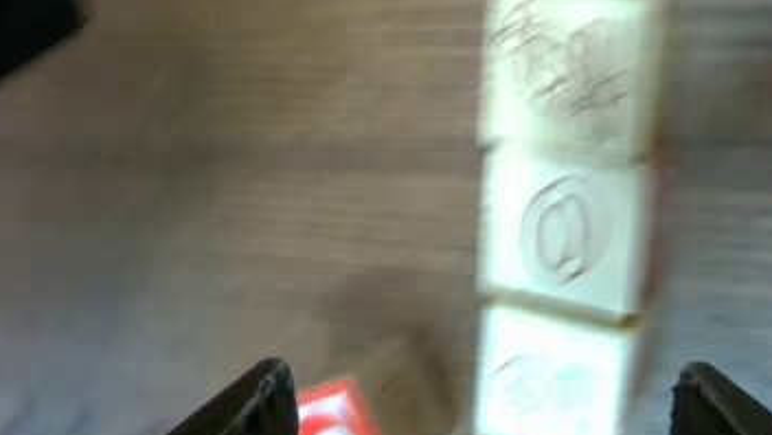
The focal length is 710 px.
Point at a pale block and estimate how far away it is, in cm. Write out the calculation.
Pixel: (566, 212)
Endpoints: (556, 298), (573, 163)
Size in pixels = sqrt((573 - 556)**2 + (298 - 163)**2) = 136 px
True size ~ 2.7 cm
Distance = focal length * true size / size in pixels = 710 * 2.7 / 136 = 14.1 cm
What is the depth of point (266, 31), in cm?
19.2
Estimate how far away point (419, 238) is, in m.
0.18
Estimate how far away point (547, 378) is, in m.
0.14
